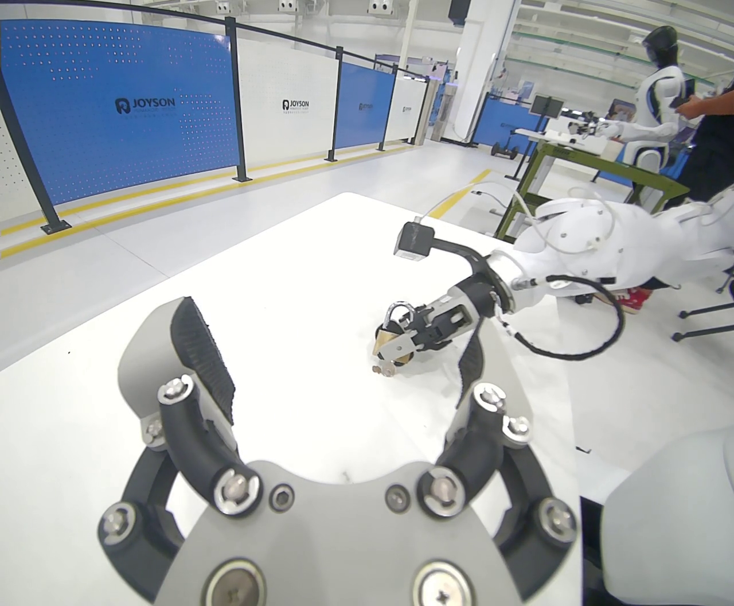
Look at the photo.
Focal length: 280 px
Farther one, the spot at pixel (233, 26) or the spot at pixel (280, 300)?
1: the spot at pixel (280, 300)
2: the spot at pixel (233, 26)
Answer: 2
Say whether the spot at pixel (63, 296) is located less than 0.88m from the camera that shot this.
1: Yes
2: No
Answer: 2
What's farther from the viewpoint: the spot at pixel (628, 362) or the spot at pixel (392, 401)?
1: the spot at pixel (628, 362)
2: the spot at pixel (392, 401)
Answer: 1
How far from the spot at pixel (63, 296) is the spot at pixel (280, 300)?
1: 1.424m
2: 2.902m
Answer: 1
What is the direct line distance between the spot at pixel (508, 263) and the spot at pixel (392, 401)?
1: 0.106m
2: 0.202m
Answer: 2
What's the range from the camera to the spot at pixel (508, 263)?
1: 0.606m
2: 0.298m
Answer: 2
How much distance lies between the spot at pixel (233, 26) and the spot at pixel (67, 83), point to point?
1: 0.620m
2: 1.228m
Answer: 2
